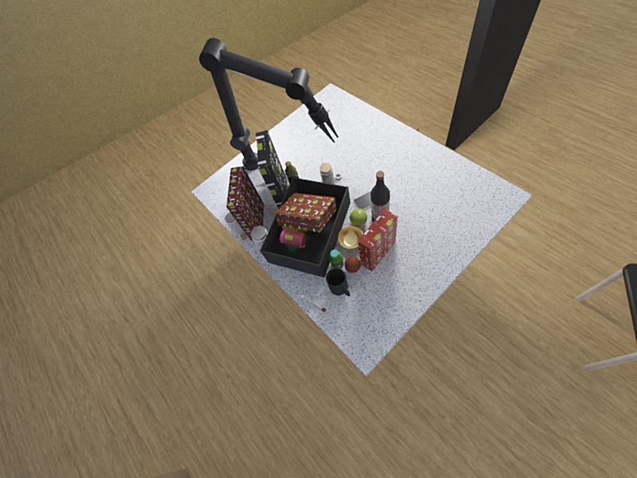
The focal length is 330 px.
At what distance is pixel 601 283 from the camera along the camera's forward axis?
1681mm

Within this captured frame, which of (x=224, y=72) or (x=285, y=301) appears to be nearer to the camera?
(x=224, y=72)

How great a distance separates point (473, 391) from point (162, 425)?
5.877 feet

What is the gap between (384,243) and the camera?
1.258 m

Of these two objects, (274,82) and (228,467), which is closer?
(274,82)

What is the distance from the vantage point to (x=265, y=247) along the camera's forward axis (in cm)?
135.8

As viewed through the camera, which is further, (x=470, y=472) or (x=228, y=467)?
(x=228, y=467)

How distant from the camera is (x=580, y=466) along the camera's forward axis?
1562 millimetres

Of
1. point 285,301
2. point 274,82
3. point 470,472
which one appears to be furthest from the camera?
point 285,301

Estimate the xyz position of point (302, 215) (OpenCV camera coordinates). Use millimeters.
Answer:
(-65, -93, 1307)

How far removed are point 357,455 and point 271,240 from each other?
124.5 cm

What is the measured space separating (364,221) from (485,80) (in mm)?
1495

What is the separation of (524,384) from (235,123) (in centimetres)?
196.6

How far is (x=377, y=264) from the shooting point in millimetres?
1337

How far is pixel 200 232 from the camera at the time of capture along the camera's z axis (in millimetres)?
2581

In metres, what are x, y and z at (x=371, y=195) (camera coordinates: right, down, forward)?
(0.205, -0.168, 1.279)

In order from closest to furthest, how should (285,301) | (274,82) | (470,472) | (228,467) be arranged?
(274,82), (470,472), (228,467), (285,301)

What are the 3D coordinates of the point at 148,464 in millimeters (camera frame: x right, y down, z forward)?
(-965, 1281, 1871)

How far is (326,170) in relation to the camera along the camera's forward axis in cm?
146.4

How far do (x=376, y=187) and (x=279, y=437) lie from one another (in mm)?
1484

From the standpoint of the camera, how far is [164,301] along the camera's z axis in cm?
234.6

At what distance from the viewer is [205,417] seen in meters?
1.940

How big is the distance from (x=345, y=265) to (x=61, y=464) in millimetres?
2136
